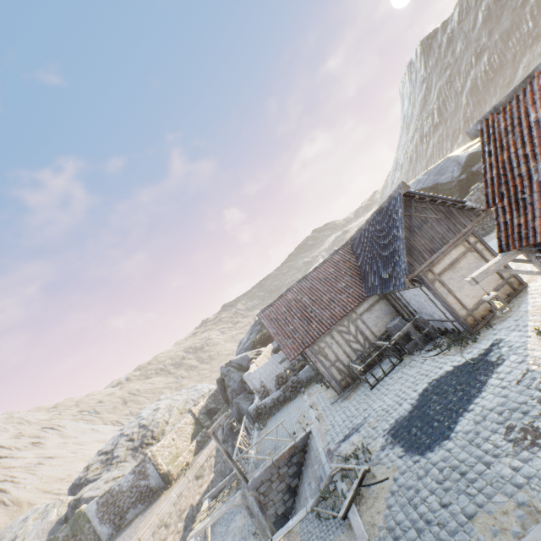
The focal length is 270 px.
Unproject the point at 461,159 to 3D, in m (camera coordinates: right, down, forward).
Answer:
(17.41, -10.15, 24.70)

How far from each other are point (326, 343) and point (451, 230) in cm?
773

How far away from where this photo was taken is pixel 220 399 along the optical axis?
32.2m

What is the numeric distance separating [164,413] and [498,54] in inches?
4091

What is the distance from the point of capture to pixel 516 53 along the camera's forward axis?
6231 centimetres

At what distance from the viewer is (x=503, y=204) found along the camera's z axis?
6684 mm

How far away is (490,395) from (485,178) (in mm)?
5796

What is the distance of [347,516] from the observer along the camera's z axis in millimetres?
7176

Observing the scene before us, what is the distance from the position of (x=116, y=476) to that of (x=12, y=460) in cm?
4849

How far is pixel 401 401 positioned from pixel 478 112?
90047mm

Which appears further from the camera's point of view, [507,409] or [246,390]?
[246,390]

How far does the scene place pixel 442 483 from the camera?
19.9 feet

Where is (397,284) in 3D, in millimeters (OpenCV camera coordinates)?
(5071, 556, 10781)

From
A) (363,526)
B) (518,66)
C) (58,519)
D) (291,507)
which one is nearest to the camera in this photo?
(363,526)

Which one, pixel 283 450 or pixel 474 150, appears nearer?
pixel 283 450

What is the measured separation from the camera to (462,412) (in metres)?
7.43

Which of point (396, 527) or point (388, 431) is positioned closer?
point (396, 527)

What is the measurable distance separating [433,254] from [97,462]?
3881 centimetres

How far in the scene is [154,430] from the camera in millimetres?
30484

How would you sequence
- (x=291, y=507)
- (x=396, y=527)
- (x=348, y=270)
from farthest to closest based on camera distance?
(x=348, y=270)
(x=291, y=507)
(x=396, y=527)

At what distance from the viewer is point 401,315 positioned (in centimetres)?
1424

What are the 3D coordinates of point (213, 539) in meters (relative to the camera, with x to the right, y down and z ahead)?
(-3.66, 17.26, 17.34)

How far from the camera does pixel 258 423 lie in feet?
62.7
